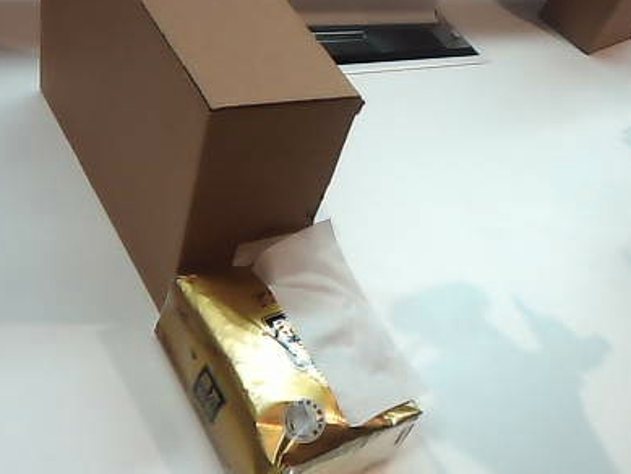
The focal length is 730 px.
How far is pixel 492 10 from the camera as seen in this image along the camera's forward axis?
0.991m

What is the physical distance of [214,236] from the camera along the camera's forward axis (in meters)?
0.431

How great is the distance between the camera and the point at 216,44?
15.43 inches

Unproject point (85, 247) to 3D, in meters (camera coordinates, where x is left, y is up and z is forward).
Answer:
(0.150, -0.008, 0.500)

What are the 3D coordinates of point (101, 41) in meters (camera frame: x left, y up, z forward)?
(0.126, 0.115, 0.459)

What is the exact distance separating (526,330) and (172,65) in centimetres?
34.8

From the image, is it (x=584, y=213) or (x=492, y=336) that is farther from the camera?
(x=584, y=213)

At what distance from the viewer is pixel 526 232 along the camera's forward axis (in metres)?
0.669

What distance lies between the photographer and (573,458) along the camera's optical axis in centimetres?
50.0

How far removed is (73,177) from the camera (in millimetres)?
541

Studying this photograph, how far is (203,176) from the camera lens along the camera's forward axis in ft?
1.272

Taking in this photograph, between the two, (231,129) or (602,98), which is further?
(602,98)

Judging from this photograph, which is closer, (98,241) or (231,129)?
(231,129)

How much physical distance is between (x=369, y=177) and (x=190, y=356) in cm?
28.1

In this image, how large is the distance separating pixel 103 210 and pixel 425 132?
0.337 meters

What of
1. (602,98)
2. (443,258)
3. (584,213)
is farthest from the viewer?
(602,98)

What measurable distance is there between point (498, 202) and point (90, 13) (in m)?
0.392

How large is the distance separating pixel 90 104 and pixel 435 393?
0.300 m

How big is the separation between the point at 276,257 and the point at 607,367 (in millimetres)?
305

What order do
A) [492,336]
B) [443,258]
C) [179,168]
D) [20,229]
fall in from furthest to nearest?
[443,258] → [492,336] → [20,229] → [179,168]

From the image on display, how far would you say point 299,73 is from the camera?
39.7 centimetres

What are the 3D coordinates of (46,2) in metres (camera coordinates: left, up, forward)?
(0.181, 0.158, 0.531)

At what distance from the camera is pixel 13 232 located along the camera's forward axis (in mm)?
491
